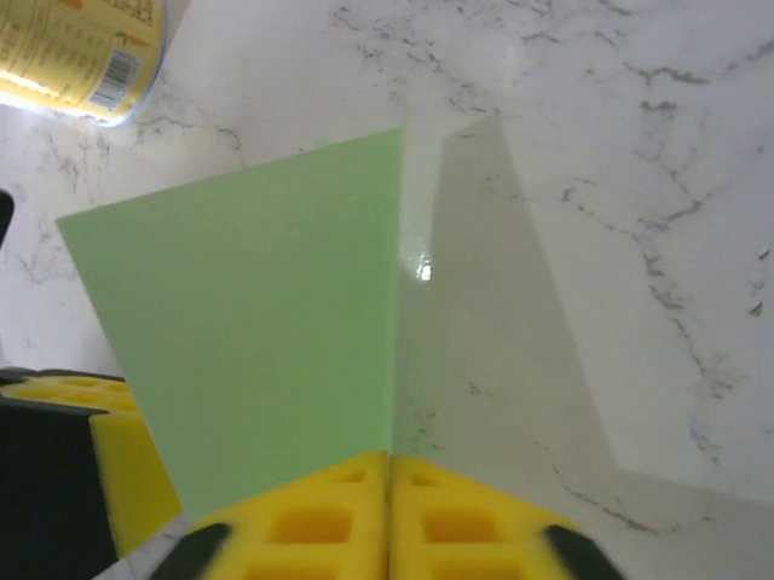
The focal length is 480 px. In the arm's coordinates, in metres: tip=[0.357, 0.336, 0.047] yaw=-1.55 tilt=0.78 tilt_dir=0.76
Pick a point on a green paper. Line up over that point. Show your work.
Green paper: pixel (240, 289)
Spot straight below the gripper: (461, 448)
Error right in the picture ≈ -0.043 m
Error up in the picture ≈ 0.040 m
Picture right, in the arm's axes = (cos(yaw), sin(yaw)) = (cos(-1.55), sin(-1.55)) = (0.021, -1.000)
Picture up, in the arm's axes = (-sin(yaw), cos(yaw)) = (1.000, 0.021)
Move = error right · picture right + error up · picture up = -0.043 · (0.021, -1.000) + 0.040 · (1.000, 0.021) = (0.039, 0.044) m
New position = tip + move = (0.357, 0.336) + (0.039, 0.044) = (0.396, 0.380) m
Length of the move = √(0.039² + 0.044²) = 0.059 m
Lined up already (within 0.02 m)? 0.059 ≥ 0.02, so no
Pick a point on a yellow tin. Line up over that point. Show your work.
Yellow tin: pixel (76, 57)
Spot straight below the gripper: (461, 448)
Error right in the picture ≈ -0.146 m
Error up in the picture ≈ 0.139 m
Picture right, in the arm's axes = (cos(yaw), sin(yaw)) = (cos(-1.55), sin(-1.55)) = (0.021, -1.000)
Picture up, in the arm's axes = (-sin(yaw), cos(yaw)) = (1.000, 0.021)
Move = error right · picture right + error up · picture up = -0.146 · (0.021, -1.000) + 0.139 · (1.000, 0.021) = (0.136, 0.149) m
New position = tip + move = (0.357, 0.336) + (0.136, 0.149) = (0.493, 0.485) m
Length of the move = √(0.136² + 0.149²) = 0.202 m
Lined up already (within 0.02 m)? 0.202 ≥ 0.02, so no
